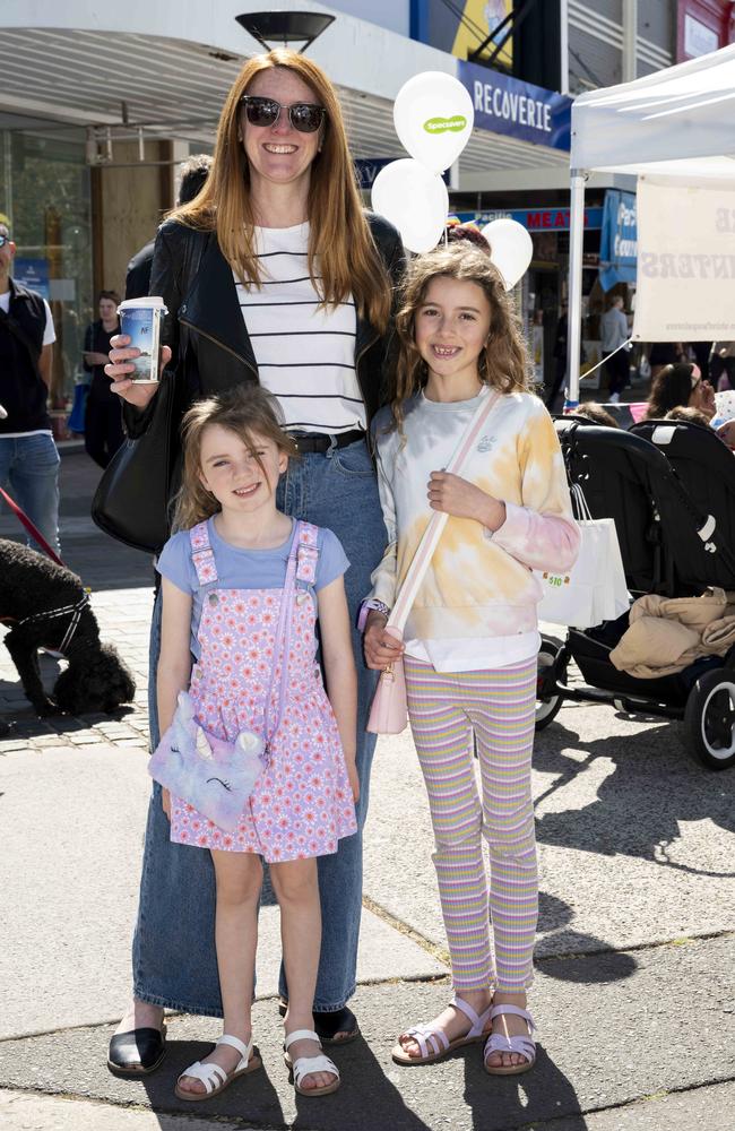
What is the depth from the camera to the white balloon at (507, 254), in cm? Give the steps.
Edge pixels: (491, 221), (520, 281)
Actual size across the view ≈ 30.5 cm
Size in pixels = √((520 − 491)² + (281 − 221)²) = 67 px
Focal length ≈ 1410 px
Distance from the camera = focal length × actual size / size in pixels = 1410 × 30.5 / 67 = 641.9 cm
